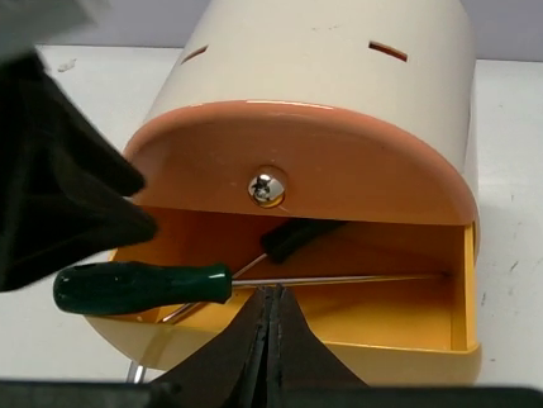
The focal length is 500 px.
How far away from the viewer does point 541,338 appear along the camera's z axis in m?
0.383

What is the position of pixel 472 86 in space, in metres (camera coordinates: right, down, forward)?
(0.135, -0.079, 0.333)

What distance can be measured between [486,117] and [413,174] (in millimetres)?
355

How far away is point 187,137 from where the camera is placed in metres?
0.266

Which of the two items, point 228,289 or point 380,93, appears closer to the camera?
point 380,93

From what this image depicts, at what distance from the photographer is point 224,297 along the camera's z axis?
0.288 m

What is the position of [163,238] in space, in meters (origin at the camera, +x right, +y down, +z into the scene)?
(-0.078, 0.026, 0.366)

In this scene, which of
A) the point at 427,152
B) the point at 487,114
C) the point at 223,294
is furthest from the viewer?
the point at 487,114

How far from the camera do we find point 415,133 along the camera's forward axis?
0.812ft

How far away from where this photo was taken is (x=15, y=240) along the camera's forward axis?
0.181 m

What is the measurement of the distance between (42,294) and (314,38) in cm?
41.2

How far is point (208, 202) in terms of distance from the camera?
302 mm

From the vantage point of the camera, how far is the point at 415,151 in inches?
9.49

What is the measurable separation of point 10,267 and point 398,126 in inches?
7.11

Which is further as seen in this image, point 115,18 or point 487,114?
point 115,18

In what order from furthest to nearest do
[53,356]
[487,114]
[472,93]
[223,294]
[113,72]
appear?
1. [113,72]
2. [487,114]
3. [53,356]
4. [472,93]
5. [223,294]

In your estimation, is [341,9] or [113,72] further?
[113,72]

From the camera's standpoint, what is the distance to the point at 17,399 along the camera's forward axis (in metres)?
0.033

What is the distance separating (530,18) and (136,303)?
0.529 meters

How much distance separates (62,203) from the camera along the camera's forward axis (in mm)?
188

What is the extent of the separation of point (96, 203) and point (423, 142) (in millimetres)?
154

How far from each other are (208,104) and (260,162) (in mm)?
40

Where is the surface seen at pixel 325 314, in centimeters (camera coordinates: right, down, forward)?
(3.7, 7.6, 33.2)
